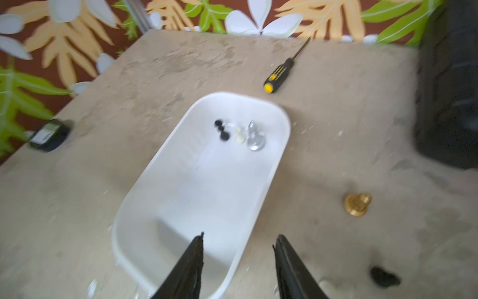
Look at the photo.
Question: What lateral offset separates the screwdriver at <276, 79> from the gripper's fingertips?
Answer: right 7.0 cm

Question: In the approach direction, what's the distance between the fingertips and the screwdriver at <276, 79>?
Answer: 27.8 cm

Question: Does pointing the jaws straight at the screwdriver at <276, 79> require an upward or a downward shift in the gripper camera image?
Answer: up

